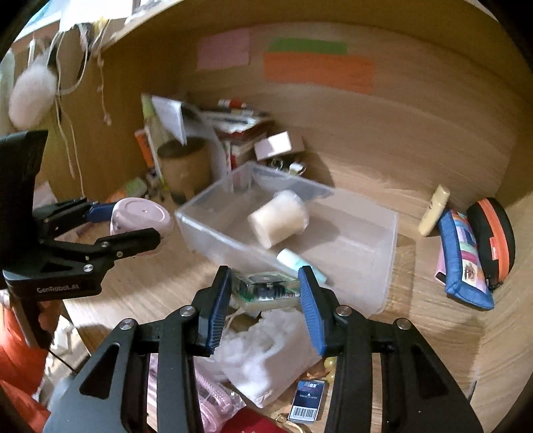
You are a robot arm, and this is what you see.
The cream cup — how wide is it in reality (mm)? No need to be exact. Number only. 56
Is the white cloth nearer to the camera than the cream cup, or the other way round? white cloth
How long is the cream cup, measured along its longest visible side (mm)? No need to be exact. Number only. 80
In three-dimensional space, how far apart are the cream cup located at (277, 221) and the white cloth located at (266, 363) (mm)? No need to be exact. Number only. 174
